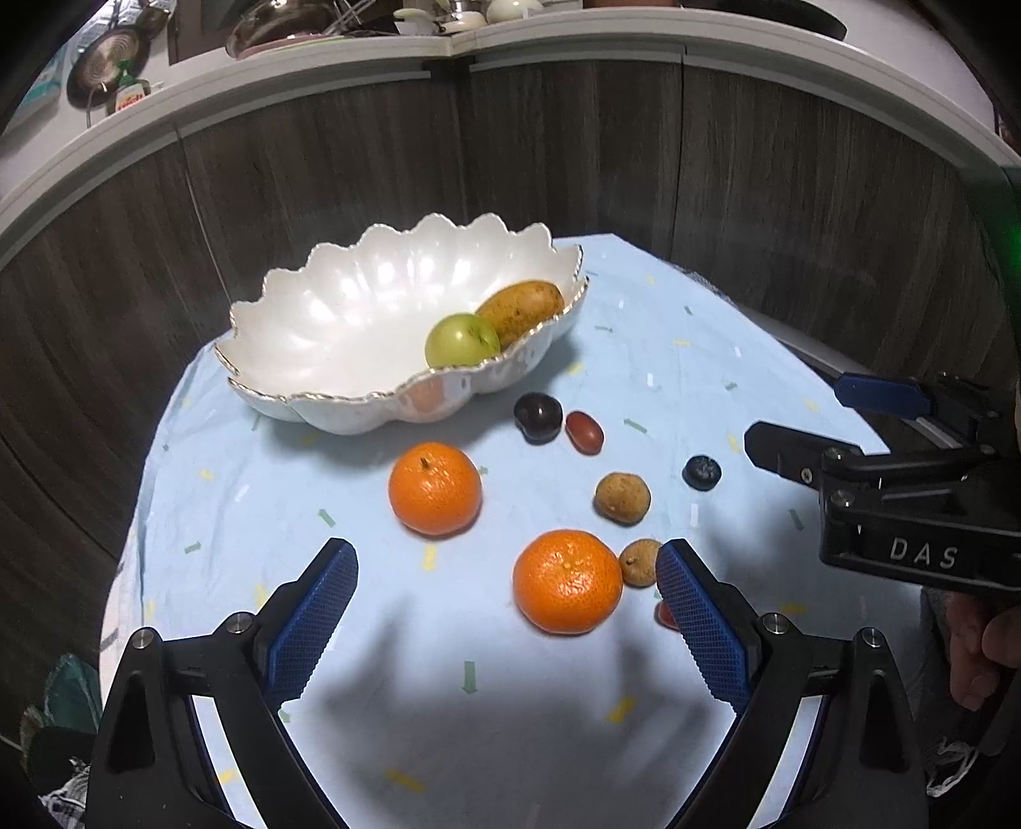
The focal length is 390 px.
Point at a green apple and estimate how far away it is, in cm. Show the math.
Pixel: (461, 340)
Edge pixels: (425, 344), (497, 336)
Span in the image = sqrt((497 - 425)^2 + (344 - 336)^2) = 72 px
Actual span: about 4.5 cm
Distance = focal length * actual span / span in the image = 390 * 4.5 / 72 = 24.4 cm
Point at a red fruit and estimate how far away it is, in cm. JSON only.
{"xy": [584, 432], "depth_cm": 21.8}
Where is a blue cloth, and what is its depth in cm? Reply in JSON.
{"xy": [575, 715], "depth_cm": 12.5}
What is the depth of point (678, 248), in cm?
43.6
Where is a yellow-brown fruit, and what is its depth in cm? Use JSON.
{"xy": [521, 310], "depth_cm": 24.6}
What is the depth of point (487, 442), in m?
0.23
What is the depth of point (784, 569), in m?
0.15
